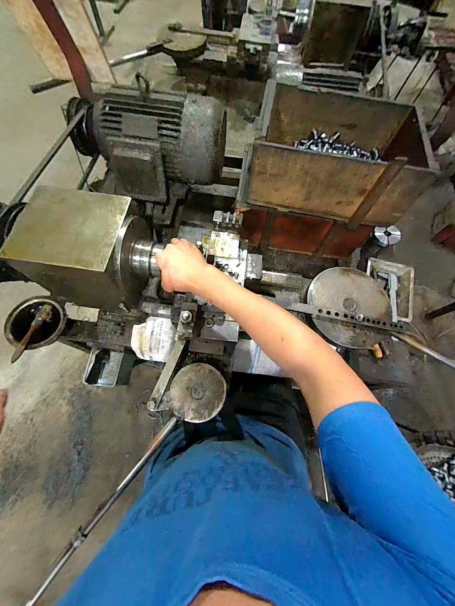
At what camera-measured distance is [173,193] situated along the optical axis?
711 millimetres

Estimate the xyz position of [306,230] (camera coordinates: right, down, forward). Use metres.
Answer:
(0.210, -0.192, 0.656)

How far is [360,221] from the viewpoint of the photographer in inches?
23.20

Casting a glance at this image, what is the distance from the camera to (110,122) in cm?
57.2

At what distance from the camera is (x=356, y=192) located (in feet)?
1.739

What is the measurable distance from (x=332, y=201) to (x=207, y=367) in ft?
1.503

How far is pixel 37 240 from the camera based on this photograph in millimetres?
409

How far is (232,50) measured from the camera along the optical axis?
954 mm

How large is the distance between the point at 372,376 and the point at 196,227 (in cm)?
91.5

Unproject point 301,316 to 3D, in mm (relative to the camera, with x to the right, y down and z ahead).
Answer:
(171, 31, 571)

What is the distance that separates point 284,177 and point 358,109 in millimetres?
285

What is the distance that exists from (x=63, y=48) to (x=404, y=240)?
2327 mm

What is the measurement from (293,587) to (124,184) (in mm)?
727

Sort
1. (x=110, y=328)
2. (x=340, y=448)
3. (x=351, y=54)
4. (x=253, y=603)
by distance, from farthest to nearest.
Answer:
(x=351, y=54) > (x=110, y=328) > (x=340, y=448) > (x=253, y=603)

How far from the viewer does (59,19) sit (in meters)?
0.600

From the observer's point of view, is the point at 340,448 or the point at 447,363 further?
the point at 447,363

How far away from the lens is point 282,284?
0.596 meters

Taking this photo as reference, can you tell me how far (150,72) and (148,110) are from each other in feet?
2.766

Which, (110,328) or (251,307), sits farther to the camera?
(110,328)

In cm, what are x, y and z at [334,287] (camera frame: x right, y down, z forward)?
(24.5, -3.6, 56.5)

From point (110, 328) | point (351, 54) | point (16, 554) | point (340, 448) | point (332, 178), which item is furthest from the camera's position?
point (16, 554)

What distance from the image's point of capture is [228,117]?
109.6 centimetres
